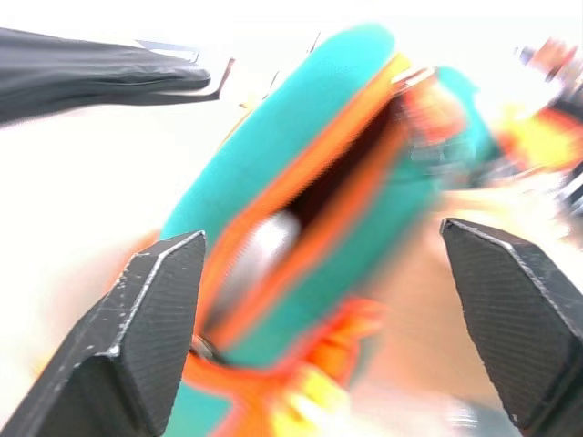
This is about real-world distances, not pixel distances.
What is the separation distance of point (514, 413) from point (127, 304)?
0.078m

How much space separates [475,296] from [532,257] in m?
0.019

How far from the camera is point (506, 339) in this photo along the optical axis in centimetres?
7.4

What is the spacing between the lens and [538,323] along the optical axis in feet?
0.211

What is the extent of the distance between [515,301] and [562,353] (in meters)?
0.013

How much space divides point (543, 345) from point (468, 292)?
0.027m

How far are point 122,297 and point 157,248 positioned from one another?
19mm

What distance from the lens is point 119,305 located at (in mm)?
62

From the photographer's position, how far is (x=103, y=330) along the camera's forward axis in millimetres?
58

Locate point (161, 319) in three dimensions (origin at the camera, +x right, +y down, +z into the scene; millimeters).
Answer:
(-26, 20, 70)

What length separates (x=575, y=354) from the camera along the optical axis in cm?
5.7

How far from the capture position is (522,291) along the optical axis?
0.223 ft

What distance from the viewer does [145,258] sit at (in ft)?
0.240

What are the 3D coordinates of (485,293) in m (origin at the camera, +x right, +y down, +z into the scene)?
(0.044, 0.017, 0.081)

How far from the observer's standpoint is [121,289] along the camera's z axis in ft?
0.213

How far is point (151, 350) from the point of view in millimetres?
66

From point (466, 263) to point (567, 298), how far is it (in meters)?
0.029

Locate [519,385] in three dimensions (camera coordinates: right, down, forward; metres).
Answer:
(0.045, 0.033, 0.070)
